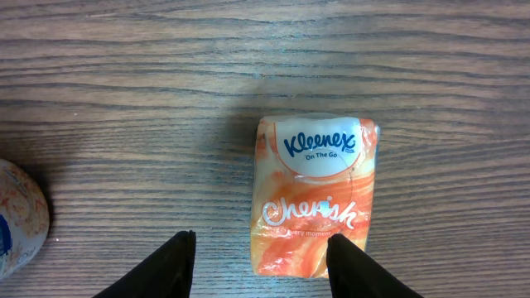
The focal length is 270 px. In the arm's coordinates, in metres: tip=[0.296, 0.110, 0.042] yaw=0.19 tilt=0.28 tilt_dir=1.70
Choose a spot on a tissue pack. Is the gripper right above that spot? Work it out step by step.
Tissue pack: pixel (319, 194)
Spot straight below the gripper: (261, 217)
Offset right in the picture ≈ 0.025 m
Offset up in the picture ≈ 0.012 m
Picture right, in the arm's axes = (cos(yaw), sin(yaw)) = (cos(0.19), sin(0.19)) = (0.982, 0.189)
Picture up, in the arm's axes = (-sin(yaw), cos(yaw)) = (-0.189, 0.982)
Move = offset right · picture right + offset up · picture up = 0.025 · (0.982, 0.189) + 0.012 · (-0.189, 0.982) = (0.022, 0.017) m
Goal = tip + move = (0.296, 0.110) + (0.022, 0.017) = (0.318, 0.127) m
Distance to move = √(0.022² + 0.017²) = 0.028 m
Lined up (within 0.02 m)? 0.028 ≥ 0.02, so no
